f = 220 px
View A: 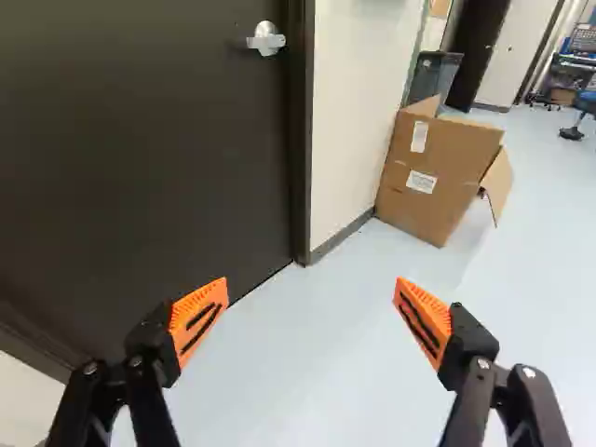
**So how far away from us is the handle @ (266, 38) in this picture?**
About 60.8 cm

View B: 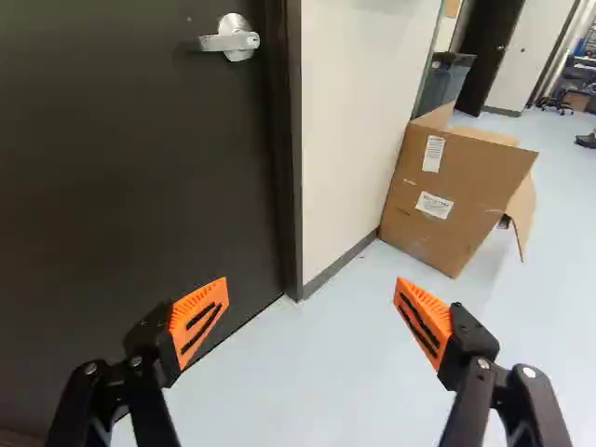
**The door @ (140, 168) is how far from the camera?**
About 46.9 cm

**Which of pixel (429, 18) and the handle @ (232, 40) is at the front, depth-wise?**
The handle @ (232, 40)

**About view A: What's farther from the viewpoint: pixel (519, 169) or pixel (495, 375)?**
Pixel (519, 169)

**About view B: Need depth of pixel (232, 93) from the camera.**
About 53.1 cm

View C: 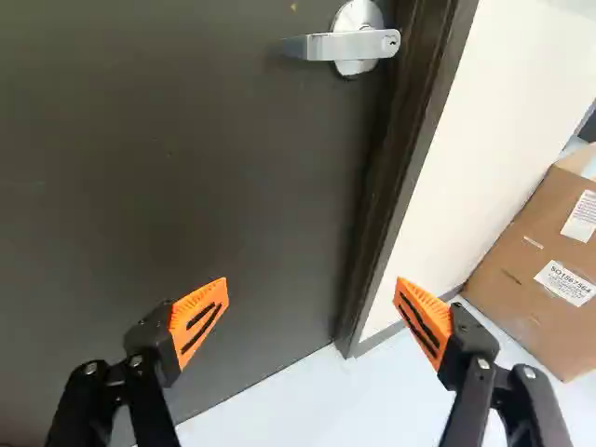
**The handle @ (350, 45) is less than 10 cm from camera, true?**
No

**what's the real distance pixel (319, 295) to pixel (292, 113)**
About 48.9 cm

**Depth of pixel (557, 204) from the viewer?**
About 73.7 cm

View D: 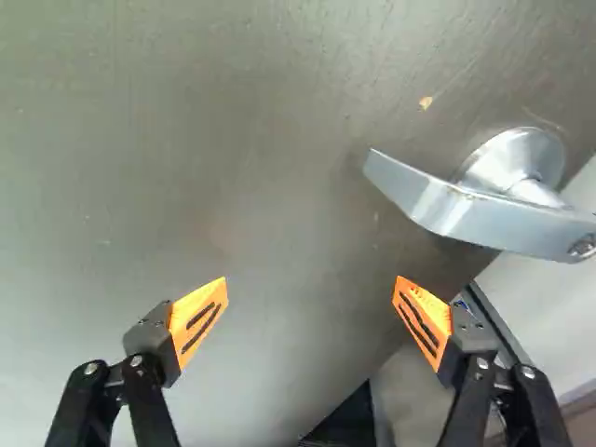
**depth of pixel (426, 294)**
About 14.9 cm

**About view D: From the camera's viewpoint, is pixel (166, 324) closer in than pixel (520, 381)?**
No

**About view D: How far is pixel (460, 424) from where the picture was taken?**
About 8.0 cm

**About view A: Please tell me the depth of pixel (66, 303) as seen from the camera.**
About 58.3 cm

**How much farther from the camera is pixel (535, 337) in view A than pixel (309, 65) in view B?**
37.1 cm

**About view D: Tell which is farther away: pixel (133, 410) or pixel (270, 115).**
Pixel (270, 115)

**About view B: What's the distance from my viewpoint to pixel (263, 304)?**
About 100.3 cm

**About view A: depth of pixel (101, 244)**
About 58.5 cm

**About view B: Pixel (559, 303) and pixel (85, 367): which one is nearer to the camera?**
Pixel (85, 367)

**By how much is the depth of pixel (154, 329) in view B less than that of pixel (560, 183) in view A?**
193.0 cm

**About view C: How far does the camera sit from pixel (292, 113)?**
About 32.4 cm

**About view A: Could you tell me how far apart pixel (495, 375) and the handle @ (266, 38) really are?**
About 81.5 cm

